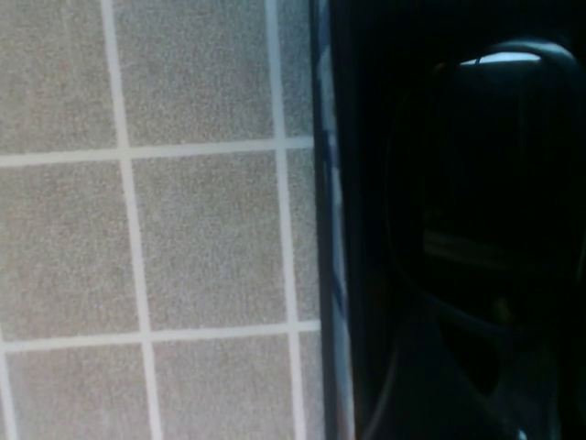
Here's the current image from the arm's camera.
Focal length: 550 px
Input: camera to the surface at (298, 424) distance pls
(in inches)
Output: I'd say 6.0 inches.
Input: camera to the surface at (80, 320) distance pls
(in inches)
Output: I'd say 5.9 inches.
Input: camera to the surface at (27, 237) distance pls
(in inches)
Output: I'd say 5.7 inches.
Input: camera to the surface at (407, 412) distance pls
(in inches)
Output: I'd say 2.7 inches.
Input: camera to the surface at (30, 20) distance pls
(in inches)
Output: I'd say 5.4 inches.
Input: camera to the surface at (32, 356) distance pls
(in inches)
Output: I'd say 5.9 inches.
